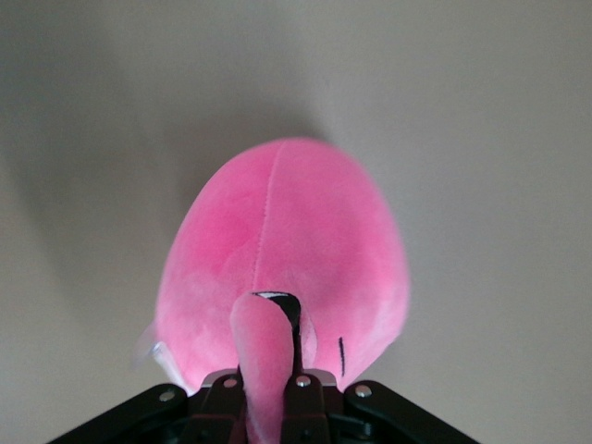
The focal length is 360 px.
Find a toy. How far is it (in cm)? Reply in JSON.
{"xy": [292, 219], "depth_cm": 19.0}
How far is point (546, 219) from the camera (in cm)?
30.9
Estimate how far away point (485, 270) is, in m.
0.317
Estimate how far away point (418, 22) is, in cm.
29.3
